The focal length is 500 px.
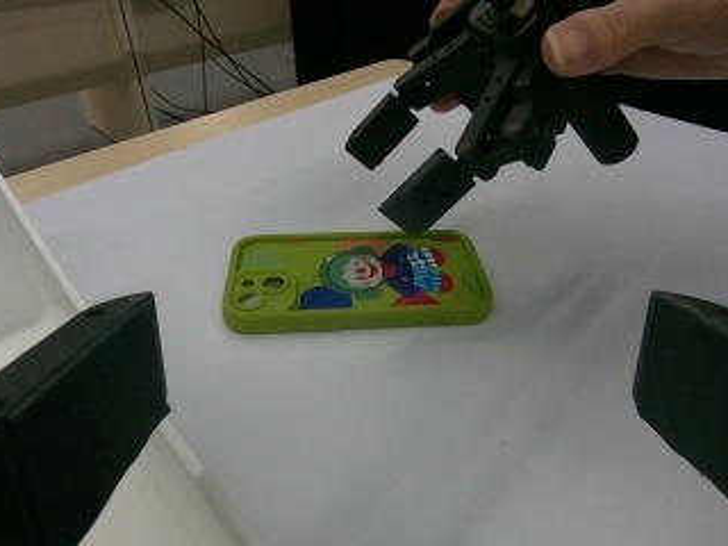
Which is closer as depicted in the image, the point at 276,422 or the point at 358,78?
the point at 276,422

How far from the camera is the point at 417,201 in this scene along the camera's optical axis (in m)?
0.224

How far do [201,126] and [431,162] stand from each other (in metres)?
0.378

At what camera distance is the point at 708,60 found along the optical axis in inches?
9.20

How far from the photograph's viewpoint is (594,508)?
7.87 inches

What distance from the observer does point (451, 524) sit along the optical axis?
193 mm

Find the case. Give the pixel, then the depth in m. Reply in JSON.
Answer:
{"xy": [356, 283], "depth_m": 0.287}

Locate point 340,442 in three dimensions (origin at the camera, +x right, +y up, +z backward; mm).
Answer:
(-11, -76, -219)

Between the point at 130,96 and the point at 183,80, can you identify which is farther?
the point at 183,80

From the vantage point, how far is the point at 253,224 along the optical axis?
350 mm

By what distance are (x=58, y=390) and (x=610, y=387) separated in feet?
0.823

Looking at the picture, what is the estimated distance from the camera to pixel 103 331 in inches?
2.87

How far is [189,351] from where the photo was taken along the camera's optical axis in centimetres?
25.7

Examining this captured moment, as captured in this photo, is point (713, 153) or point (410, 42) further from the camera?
point (410, 42)

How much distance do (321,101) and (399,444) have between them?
46.2 centimetres

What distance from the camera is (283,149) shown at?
0.445 m

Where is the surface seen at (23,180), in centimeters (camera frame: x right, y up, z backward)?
(-29.6, 8.0, -42.3)

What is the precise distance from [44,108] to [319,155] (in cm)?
233.4
